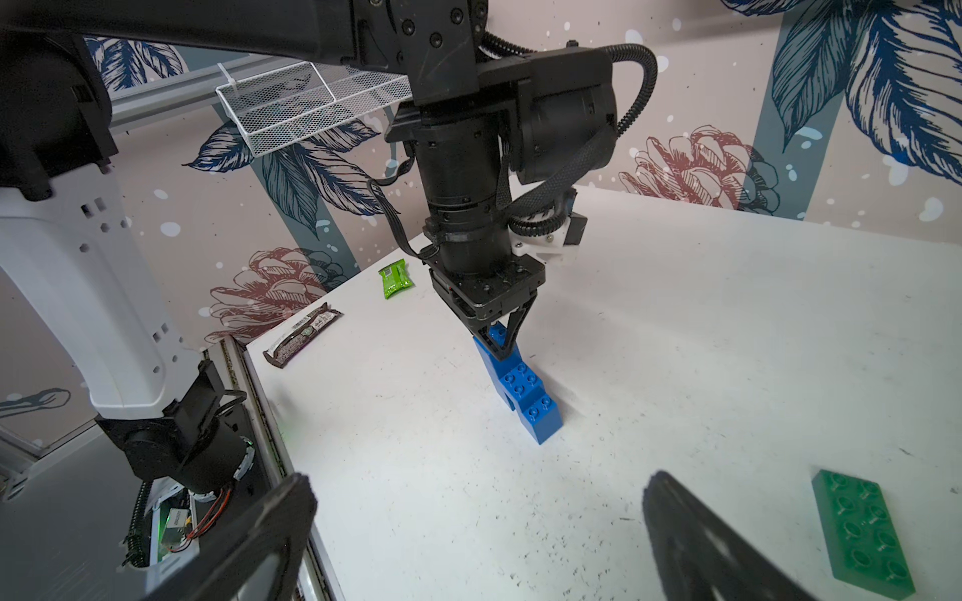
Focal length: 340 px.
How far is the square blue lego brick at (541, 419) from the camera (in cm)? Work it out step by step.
Real size ~ 3.6 cm
Edge pixels: (527, 429), (558, 408)
Apparent size = sqrt((558 - 527)**2 + (429 - 408)**2) = 37 px
Distance = focal length * real size / apparent size = 340 * 3.6 / 37 = 33.1 cm
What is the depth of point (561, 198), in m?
0.241
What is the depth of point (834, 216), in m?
0.491
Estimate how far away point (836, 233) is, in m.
0.462
